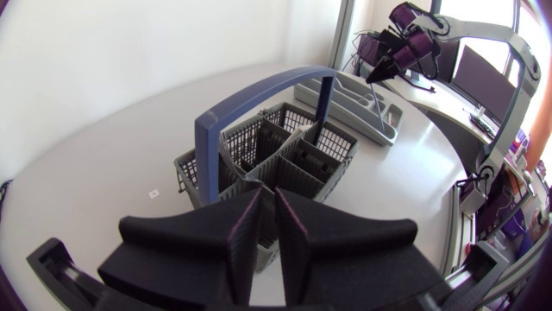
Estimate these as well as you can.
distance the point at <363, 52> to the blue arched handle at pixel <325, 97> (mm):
1293
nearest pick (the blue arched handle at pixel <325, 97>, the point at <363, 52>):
blue arched handle at pixel <325, 97>
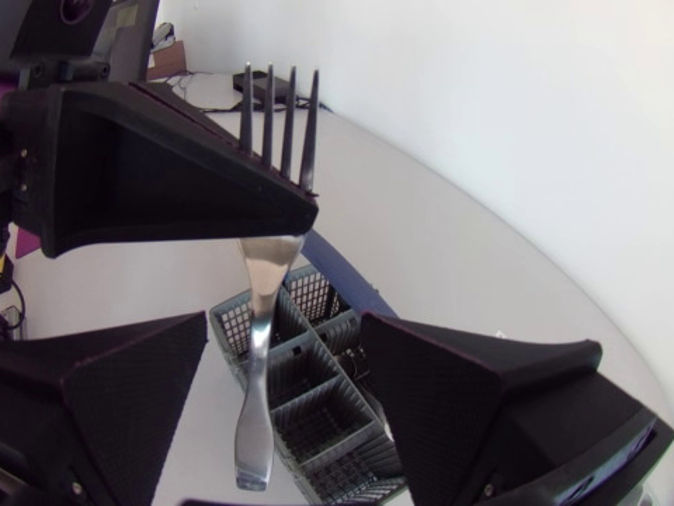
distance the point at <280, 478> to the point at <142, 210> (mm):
316
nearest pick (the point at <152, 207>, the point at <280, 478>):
point at <152, 207>
